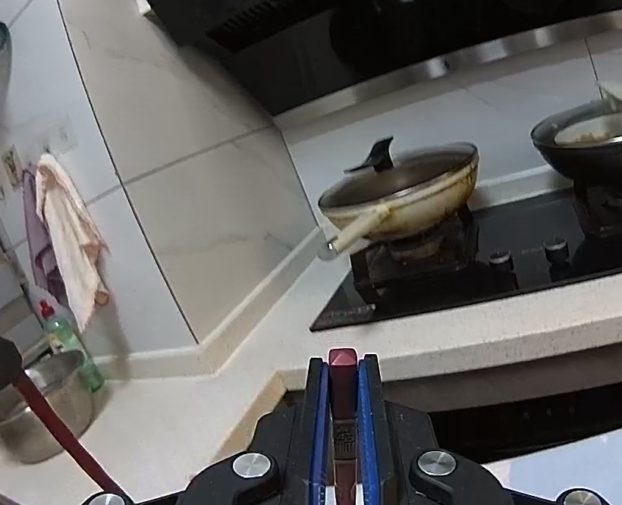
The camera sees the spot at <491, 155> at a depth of 1029 millimeters.
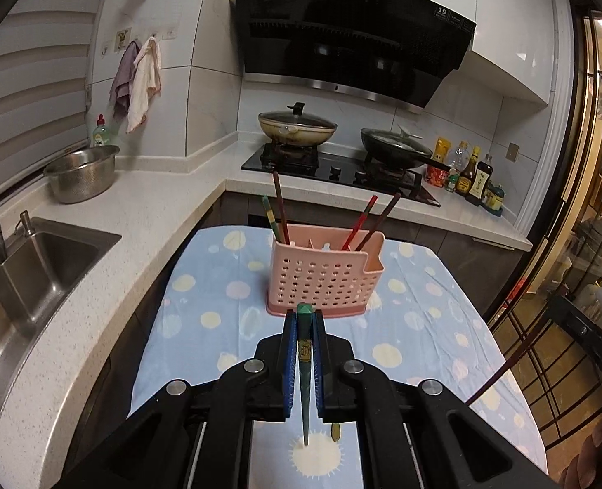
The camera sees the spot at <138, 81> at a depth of 522 millimeters.
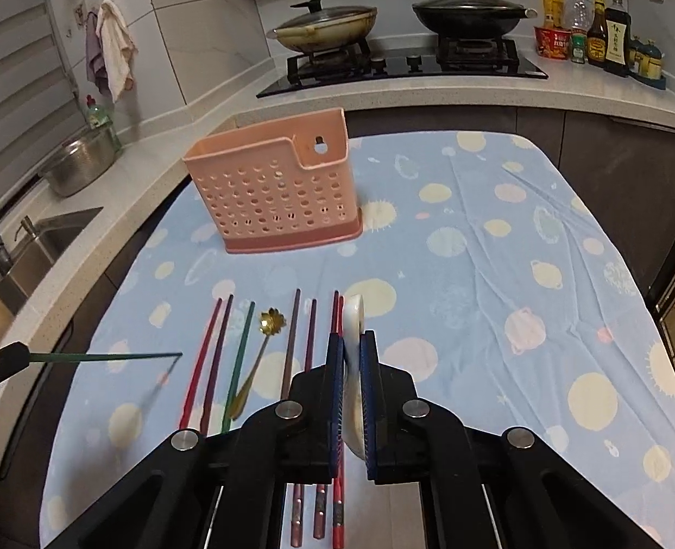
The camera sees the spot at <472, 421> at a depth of 228 millimeters.
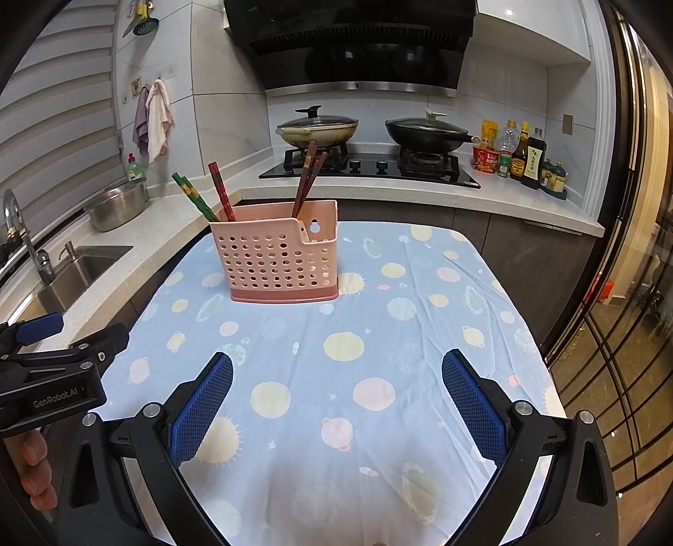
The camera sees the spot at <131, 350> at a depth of 317 millimeters.
